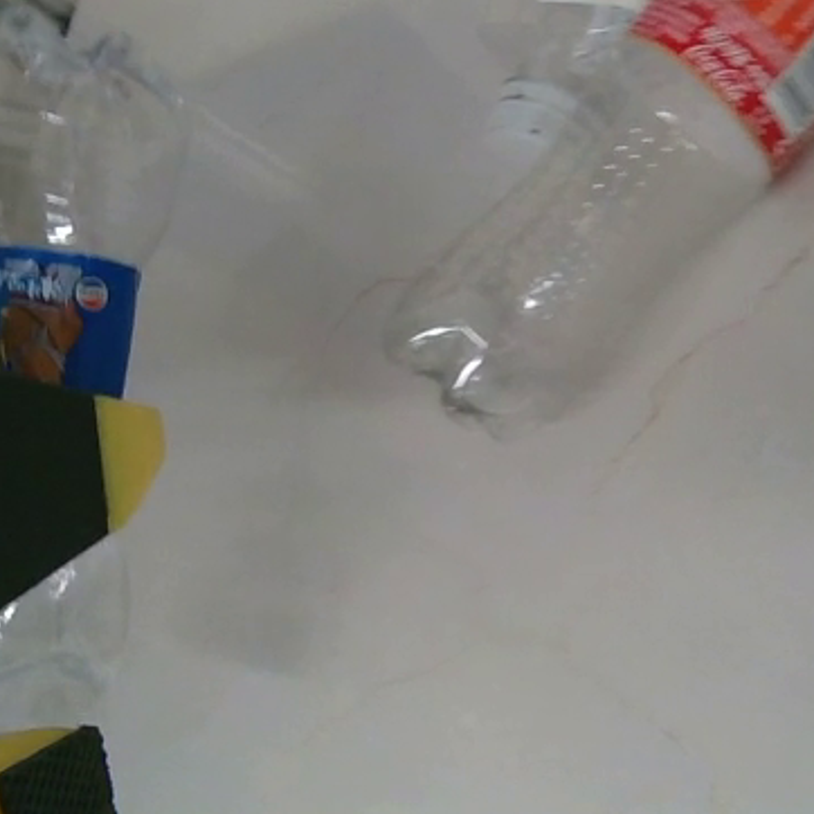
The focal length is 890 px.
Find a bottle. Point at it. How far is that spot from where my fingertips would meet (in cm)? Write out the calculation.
Where the fingertips would meet: pixel (541, 776), depth ≈ 9.4 cm
Bottle: pixel (781, 16), depth ≈ 22.8 cm
Ahead = object depth - fingertip depth = 22.8 - 9.4 = 13.4 cm
Right of the fingertips ≈ 6.4 cm
Down from the fingertips ≈ -14.9 cm
Straight-line distance = √(ahead² + right² + down²) = √(13.4² + 6.4² + (-14.9)²) = 21.0 cm
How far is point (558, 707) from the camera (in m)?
0.268
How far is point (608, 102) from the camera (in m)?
0.250
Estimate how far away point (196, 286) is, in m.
0.458
